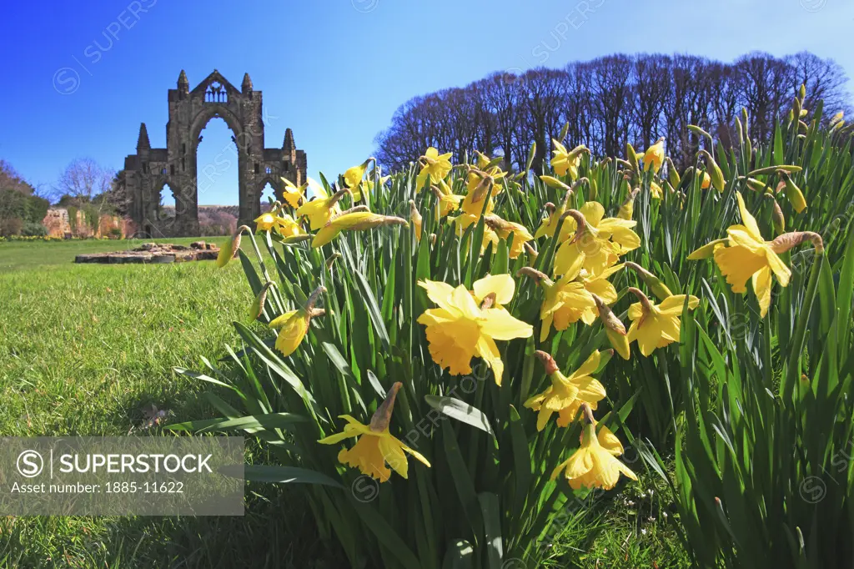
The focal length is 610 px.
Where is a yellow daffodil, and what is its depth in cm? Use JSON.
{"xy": [754, 255], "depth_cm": 48.6}
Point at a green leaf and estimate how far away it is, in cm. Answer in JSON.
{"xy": [287, 475], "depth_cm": 53.3}
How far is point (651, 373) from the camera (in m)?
0.784
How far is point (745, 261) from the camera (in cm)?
49.0
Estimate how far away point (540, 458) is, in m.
0.583
